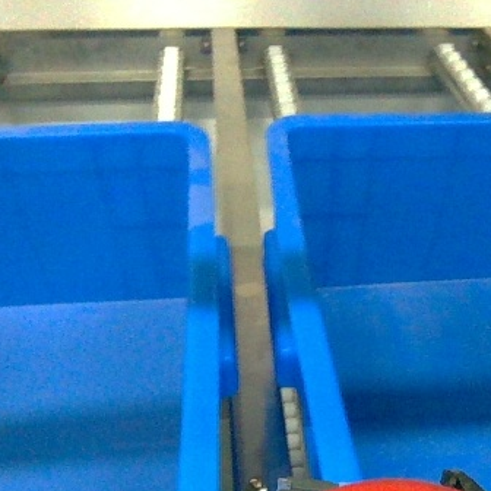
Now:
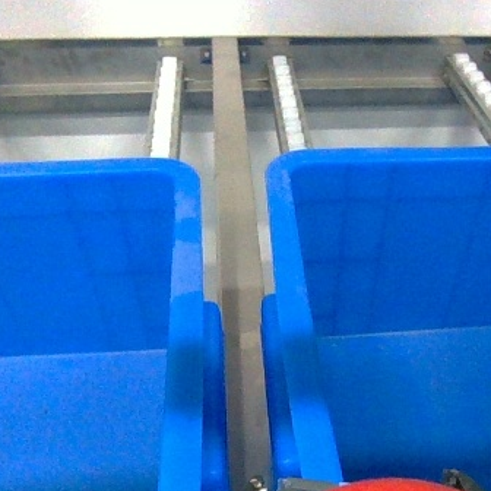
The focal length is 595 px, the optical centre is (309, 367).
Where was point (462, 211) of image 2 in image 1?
[437, 170]
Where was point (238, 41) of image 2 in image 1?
[236, 32]
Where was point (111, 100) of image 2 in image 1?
[117, 87]
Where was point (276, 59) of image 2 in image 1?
[272, 48]
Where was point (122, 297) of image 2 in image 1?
[139, 248]
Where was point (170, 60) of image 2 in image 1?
[171, 50]
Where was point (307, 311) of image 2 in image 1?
[302, 239]
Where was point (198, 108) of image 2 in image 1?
[198, 96]
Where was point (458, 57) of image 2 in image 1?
[443, 47]
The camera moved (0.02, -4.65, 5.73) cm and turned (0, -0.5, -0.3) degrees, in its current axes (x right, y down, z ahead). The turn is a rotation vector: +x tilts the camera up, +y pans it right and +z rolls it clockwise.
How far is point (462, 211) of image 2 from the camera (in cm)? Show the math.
In image 1: (437, 170)
Lens distortion: small
Without the rotation = (437, 170) rotated by (0, 0.5, 0.3) degrees = (443, 170)
Shift in y = 170 - 211 = -41 px
Pixels from centre = 170 - 367 = -197 px
Depth = (focal length × move down - pixels from centre × move ahead) / shift = (595 × (-4.65) - (-197) × 5.73) / (-41) = (-2766.75 - (-1128.81)) / (-41) = -1637.94 / (-41) = 39.9 cm
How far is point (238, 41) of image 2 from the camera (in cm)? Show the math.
In image 1: (236, 32)
Lens distortion: too large to triangulate
Depth by eye ≈ 87.2 cm
